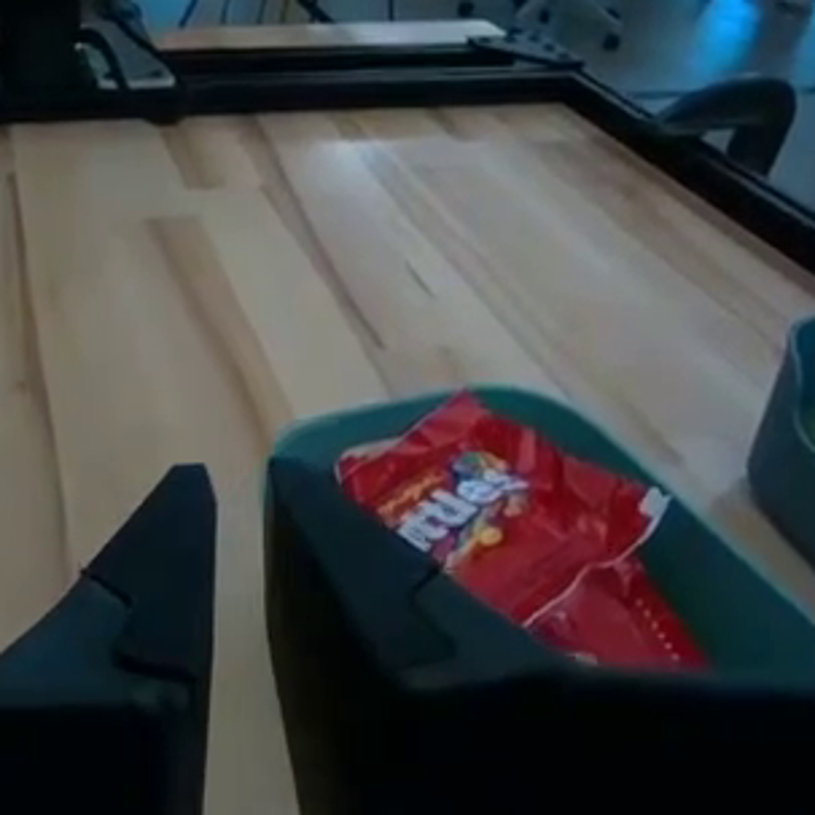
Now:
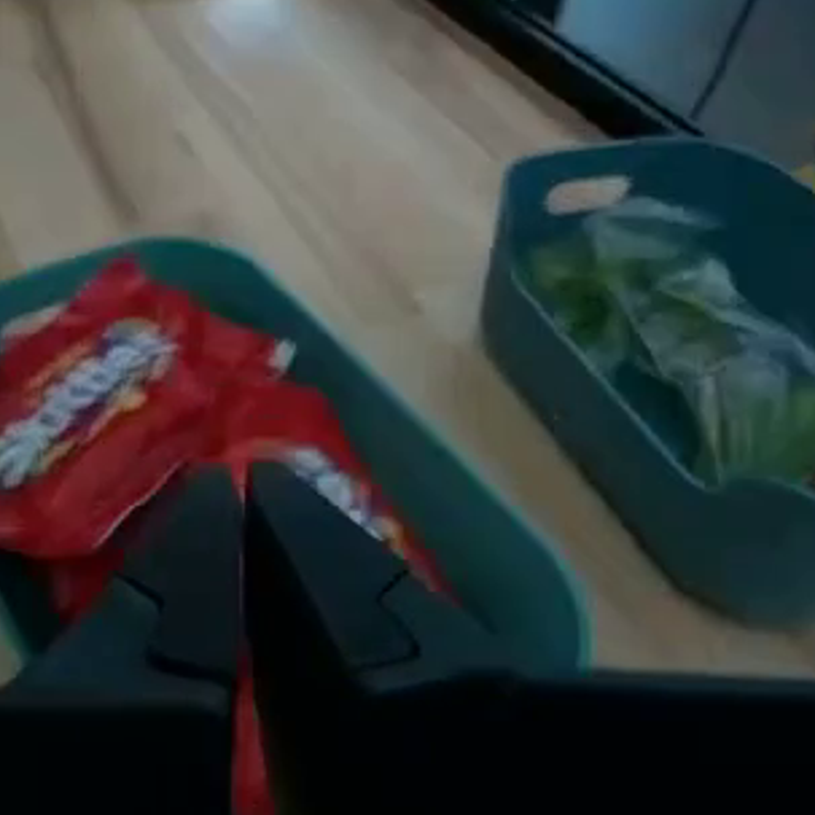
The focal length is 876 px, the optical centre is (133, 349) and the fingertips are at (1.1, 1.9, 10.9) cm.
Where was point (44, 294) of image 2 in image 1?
[391, 424]
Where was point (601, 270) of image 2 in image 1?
out of view
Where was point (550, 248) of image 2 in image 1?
out of view
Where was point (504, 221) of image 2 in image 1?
[790, 380]
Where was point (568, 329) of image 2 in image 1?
out of view
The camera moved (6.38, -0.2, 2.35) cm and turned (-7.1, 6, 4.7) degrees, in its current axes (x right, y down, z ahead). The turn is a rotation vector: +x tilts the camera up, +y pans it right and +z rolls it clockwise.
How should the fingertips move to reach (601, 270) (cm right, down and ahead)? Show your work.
Match in image 1: out of view, so can't triangulate
Depth by eye ≈ 28.0 cm
Right of the camera = (x - centre x) · depth / focal length = (601 - 133) · 28.0 / 876 = 15.0 cm
Down from the camera = (y - centre y) · depth / focal length = (270 - 349) · 28.0 / 876 = -2.5 cm
Offset = (right, down, depth) - fingertips = (15.0, -2.5, 28.0) - (1.1, 1.9, 10.9) = (13.9, -4.4, 17.1) cm
Is that point where the fingertips would close? no
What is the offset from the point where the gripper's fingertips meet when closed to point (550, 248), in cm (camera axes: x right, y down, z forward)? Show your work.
Match in image 1: out of view, so can't triangulate
Depth by eye ≈ 29.3 cm
Right of the camera = (x - centre x) · depth / focal length = (550 - 133) · 29.3 / 876 = 13.9 cm
Down from the camera = (y - centre y) · depth / focal length = (248 - 349) · 29.3 / 876 = -3.4 cm
Offset = (right, down, depth) - fingertips = (13.9, -3.4, 29.3) - (1.1, 1.9, 10.9) = (12.8, -5.3, 18.4) cm
Is that point where the fingertips would close? no
